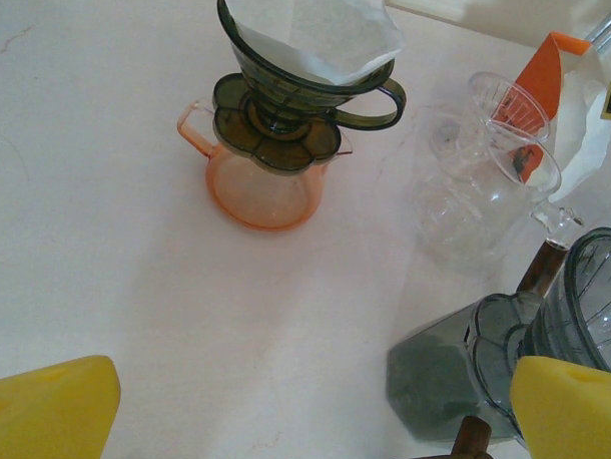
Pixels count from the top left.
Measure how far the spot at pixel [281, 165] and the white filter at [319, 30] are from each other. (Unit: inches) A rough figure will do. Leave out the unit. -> 3
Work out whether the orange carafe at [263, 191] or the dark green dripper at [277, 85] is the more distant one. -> orange carafe
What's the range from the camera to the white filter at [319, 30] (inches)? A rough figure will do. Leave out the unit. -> 9
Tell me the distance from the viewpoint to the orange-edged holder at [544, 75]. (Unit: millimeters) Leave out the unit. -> 464
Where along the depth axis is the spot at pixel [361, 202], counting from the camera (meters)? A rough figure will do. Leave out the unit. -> 0.39
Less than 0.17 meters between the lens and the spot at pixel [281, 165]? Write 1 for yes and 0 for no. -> 0
